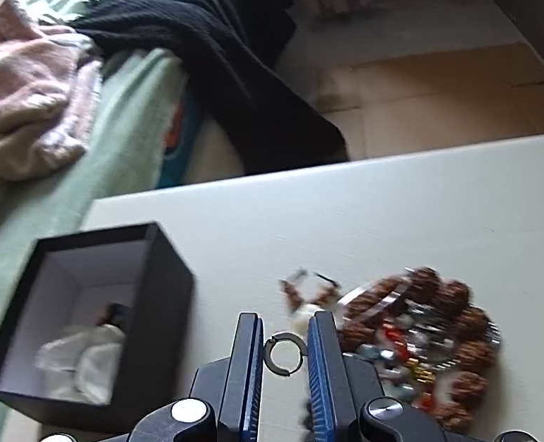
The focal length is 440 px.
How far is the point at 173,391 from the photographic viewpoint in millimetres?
235

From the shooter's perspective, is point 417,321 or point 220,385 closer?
point 220,385

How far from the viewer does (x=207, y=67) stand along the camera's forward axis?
2.259ft

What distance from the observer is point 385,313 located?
8.39 inches

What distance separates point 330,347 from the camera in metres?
0.098

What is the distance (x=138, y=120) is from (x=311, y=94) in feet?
2.584

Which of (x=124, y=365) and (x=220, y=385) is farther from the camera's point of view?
(x=124, y=365)

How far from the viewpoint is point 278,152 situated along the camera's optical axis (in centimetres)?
88.4

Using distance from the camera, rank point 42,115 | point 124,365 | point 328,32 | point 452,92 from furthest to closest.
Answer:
point 328,32 > point 452,92 > point 42,115 > point 124,365

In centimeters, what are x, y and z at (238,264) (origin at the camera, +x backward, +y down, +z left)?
(-28.6, 2.9, 2.2)

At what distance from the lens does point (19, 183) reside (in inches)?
18.15

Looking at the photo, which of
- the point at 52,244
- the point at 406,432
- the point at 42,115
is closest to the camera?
the point at 406,432

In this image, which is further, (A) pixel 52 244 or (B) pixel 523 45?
(B) pixel 523 45

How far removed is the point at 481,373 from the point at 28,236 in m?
0.405

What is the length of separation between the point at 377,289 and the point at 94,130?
1.376 feet

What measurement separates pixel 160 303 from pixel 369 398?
0.178 meters

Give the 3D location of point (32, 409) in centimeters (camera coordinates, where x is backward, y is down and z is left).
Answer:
(-20.9, 11.0, 13.9)

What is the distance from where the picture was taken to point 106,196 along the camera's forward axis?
1.416 feet

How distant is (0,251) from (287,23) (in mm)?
958

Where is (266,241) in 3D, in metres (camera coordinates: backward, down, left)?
(-0.292, 0.014, 0.004)

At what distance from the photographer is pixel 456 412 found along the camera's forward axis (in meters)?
0.168

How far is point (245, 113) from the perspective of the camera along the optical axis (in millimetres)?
768

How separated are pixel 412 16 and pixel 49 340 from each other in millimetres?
1512
